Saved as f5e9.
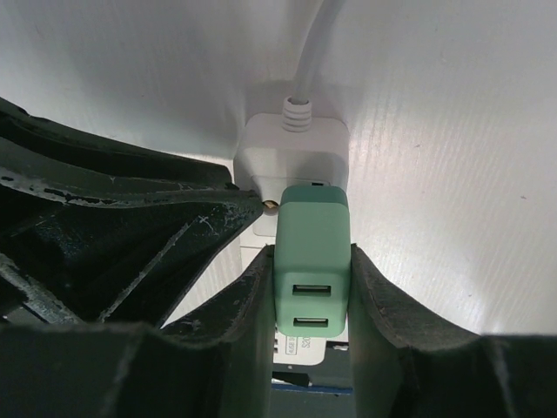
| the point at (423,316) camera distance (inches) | 3 |
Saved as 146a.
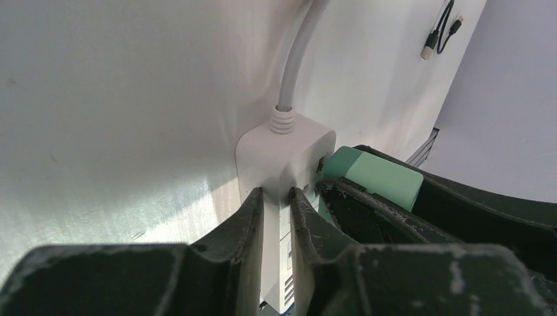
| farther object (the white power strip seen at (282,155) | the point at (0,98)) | white power strip seen at (282,155) |
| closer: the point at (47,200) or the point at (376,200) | point at (47,200) |
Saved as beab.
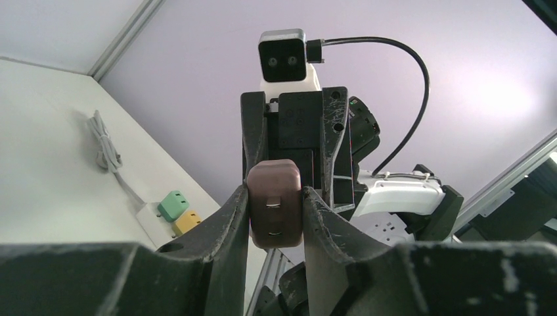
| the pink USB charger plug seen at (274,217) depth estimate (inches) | 5 |
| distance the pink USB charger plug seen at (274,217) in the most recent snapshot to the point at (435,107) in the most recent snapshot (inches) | 30 |
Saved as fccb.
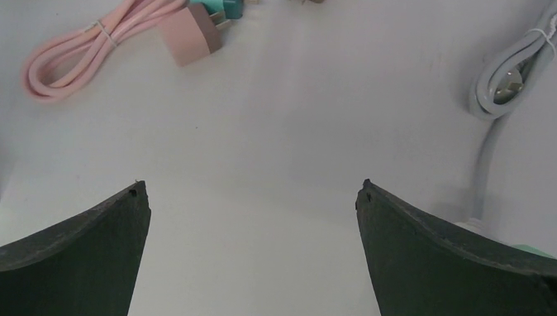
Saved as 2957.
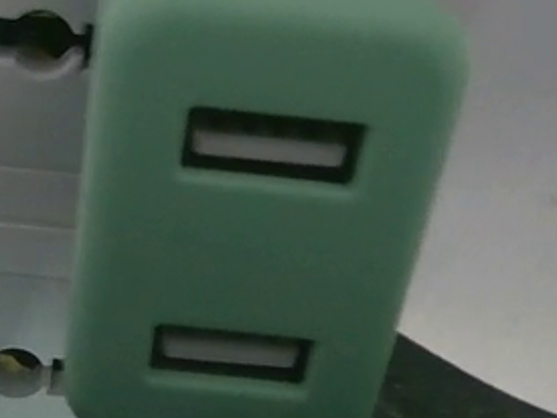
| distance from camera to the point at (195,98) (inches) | 3 |
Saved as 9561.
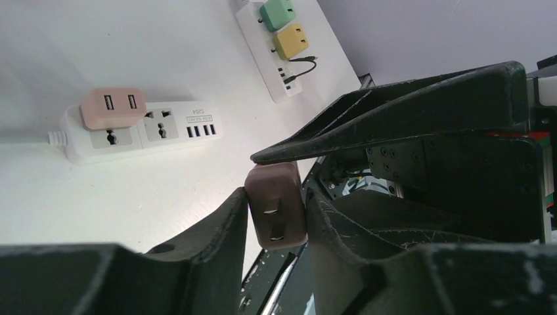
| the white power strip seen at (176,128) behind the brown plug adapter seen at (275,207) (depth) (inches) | 7 |
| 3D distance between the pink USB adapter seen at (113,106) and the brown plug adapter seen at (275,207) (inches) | 7 |
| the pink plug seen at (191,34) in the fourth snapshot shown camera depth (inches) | 12 |
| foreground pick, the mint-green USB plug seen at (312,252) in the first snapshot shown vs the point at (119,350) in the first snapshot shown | point at (119,350) in the first snapshot shown |
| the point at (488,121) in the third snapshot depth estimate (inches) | 29 |
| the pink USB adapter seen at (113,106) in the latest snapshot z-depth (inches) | 9 |
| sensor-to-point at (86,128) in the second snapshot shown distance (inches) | 3 |
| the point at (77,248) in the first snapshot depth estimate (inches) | 4 |
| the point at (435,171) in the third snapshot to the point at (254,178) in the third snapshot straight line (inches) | 31 |
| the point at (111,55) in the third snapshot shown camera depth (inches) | 32 |
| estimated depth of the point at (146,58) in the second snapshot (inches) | 4 |
